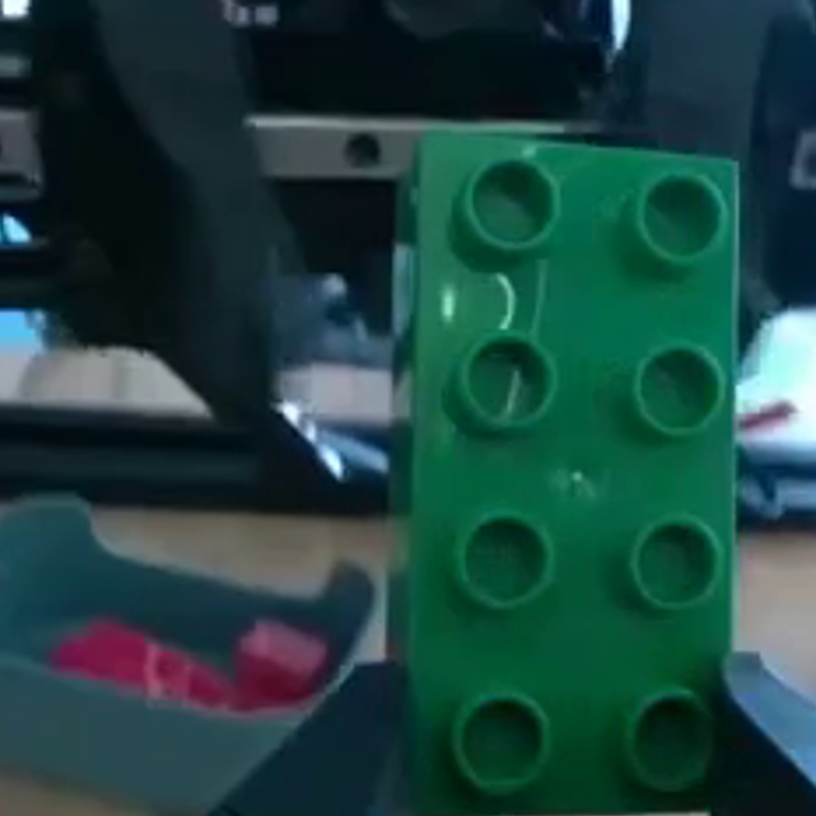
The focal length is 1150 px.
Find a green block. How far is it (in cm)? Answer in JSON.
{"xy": [562, 586], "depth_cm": 10.4}
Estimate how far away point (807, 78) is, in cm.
18.6
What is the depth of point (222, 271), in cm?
12.9
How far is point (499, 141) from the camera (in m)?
0.104
